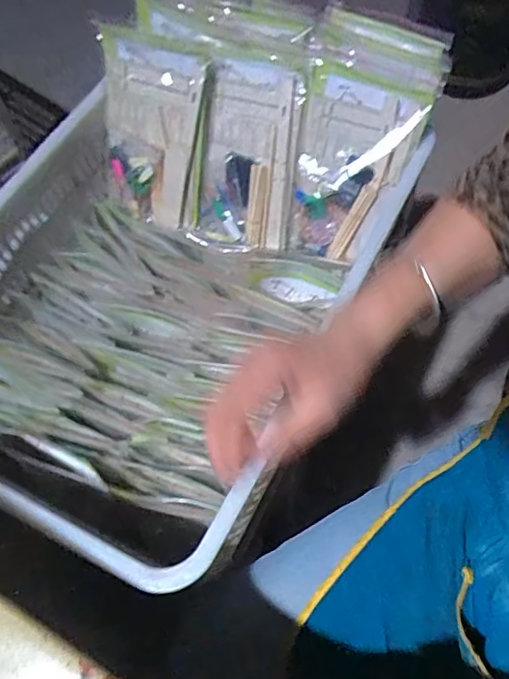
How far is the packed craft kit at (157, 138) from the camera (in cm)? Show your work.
Edge pixels: (157, 37), (170, 226)
Actual size: about 23.7 cm
Size in pixels = sqrt((170 - 157)^2 + (226 - 37)^2) = 189 px
Focal length: about 530 px
Distance = focal length * actual size / size in pixels = 530 * 23.7 / 189 = 66.5 cm
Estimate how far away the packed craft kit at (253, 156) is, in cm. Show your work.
Edge pixels: (253, 64), (229, 246)
Actual size: about 22.8 cm
Size in pixels = sqrt((253 - 229)^2 + (246 - 64)^2) = 184 px
Distance = focal length * actual size / size in pixels = 530 * 22.8 / 184 = 65.7 cm
